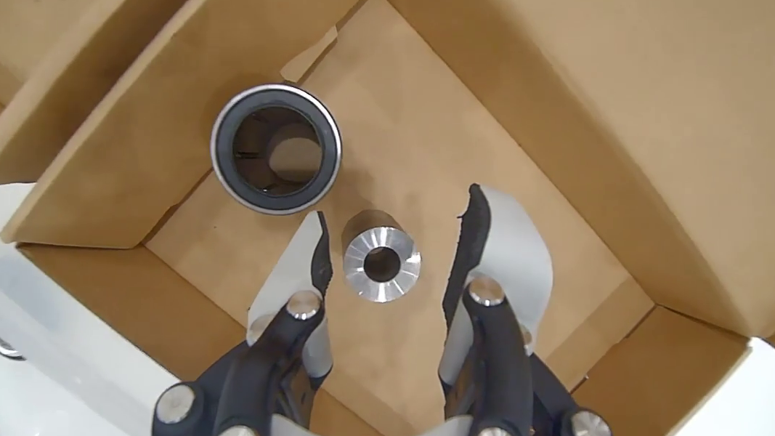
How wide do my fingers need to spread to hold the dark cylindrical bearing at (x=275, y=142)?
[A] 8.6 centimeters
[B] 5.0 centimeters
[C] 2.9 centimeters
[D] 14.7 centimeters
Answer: [B] 5.0 centimeters
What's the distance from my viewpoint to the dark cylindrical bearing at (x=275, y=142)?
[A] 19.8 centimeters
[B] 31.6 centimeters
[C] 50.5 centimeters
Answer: [A] 19.8 centimeters
